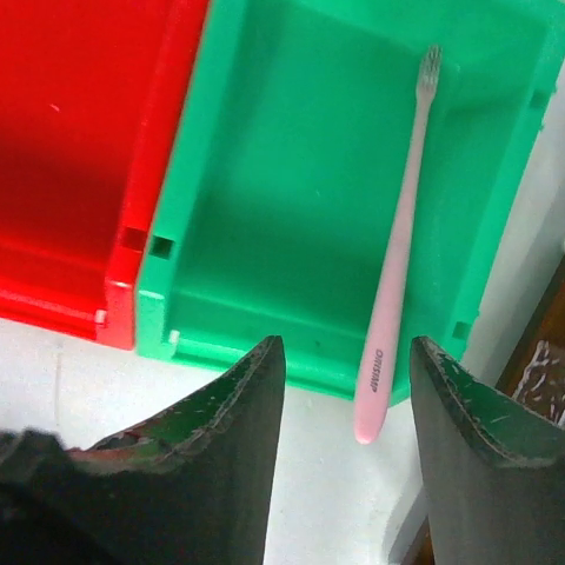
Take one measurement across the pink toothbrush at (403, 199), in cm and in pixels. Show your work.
True size ≈ 17.6 cm
Edge pixels: (365, 442), (426, 53)
Apparent size = sqrt((426 - 365)^2 + (442 - 53)^2) = 394 px
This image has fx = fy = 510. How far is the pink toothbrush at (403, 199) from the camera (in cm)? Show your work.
Depth = focal length * true size / apparent size = 510 * 17.6 / 394 = 22.8 cm
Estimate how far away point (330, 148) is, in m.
0.242
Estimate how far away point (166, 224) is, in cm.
16.4
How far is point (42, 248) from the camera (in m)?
0.223
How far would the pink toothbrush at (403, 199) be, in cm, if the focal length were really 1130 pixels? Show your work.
Depth = focal length * true size / apparent size = 1130 * 17.6 / 394 = 50.5 cm
